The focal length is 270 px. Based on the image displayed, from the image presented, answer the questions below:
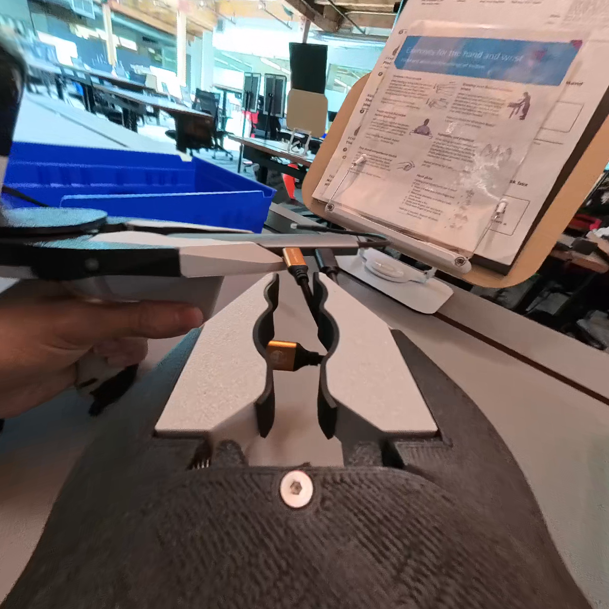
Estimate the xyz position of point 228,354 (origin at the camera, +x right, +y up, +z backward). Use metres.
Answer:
(-0.023, -0.015, -0.083)

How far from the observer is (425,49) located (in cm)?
38.8

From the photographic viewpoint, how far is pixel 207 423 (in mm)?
64

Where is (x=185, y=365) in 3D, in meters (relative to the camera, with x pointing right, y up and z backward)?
(-0.035, -0.018, -0.079)

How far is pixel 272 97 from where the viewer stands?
2499mm

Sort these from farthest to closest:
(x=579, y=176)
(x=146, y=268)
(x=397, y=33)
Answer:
(x=397, y=33) > (x=579, y=176) > (x=146, y=268)

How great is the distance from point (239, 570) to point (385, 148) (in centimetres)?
46.4

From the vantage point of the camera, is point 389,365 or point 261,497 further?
point 389,365

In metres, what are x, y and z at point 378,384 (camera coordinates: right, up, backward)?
(0.020, -0.022, -0.075)

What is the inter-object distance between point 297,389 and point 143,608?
0.708 ft

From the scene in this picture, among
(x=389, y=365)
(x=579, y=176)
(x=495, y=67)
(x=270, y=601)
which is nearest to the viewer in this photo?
(x=270, y=601)

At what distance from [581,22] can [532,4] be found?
0.065 m

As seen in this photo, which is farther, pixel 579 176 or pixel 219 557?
pixel 579 176

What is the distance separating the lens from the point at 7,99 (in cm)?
12.2

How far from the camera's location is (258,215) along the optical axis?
0.425 m

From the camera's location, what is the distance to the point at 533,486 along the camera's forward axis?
0.229m

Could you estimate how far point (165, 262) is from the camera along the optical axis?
5.14 inches

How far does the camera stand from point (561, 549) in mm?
194

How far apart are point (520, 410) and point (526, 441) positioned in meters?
0.041

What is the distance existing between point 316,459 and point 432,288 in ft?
1.347

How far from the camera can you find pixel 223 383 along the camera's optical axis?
0.074m

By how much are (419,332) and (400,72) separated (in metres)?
0.380
